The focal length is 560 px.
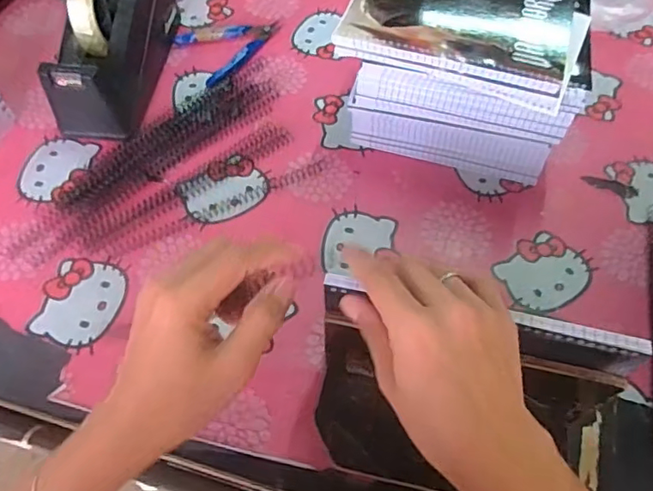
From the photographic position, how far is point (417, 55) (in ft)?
1.55

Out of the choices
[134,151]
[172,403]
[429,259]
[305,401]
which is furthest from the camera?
[134,151]

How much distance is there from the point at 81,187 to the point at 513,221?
1.422 feet

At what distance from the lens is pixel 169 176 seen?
0.58 m

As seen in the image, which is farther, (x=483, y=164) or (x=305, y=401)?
(x=483, y=164)

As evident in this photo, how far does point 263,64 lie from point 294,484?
45.3 cm

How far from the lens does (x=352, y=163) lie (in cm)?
59.0

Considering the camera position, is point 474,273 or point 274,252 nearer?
point 274,252

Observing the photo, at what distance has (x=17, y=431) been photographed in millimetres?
496

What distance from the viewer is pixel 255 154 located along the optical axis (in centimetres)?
59.7

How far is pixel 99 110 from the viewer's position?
0.57 m

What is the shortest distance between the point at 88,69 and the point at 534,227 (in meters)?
0.46

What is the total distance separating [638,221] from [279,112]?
39.5cm

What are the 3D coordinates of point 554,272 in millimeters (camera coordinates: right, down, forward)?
(217, 25, 518)

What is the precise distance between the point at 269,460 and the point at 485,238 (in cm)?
27.7

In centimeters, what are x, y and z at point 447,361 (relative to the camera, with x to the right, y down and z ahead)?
(6.2, 5.9, 28.6)

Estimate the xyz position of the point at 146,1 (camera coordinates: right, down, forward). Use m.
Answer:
(-0.193, -0.266, 0.611)

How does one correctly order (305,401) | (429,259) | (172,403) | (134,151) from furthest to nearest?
(134,151), (429,259), (305,401), (172,403)

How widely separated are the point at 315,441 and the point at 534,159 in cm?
33.4

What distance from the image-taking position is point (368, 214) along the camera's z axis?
56.0cm

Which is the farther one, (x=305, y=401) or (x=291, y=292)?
(x=305, y=401)

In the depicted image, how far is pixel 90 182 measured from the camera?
1.922 feet

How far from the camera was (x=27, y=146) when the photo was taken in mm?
616
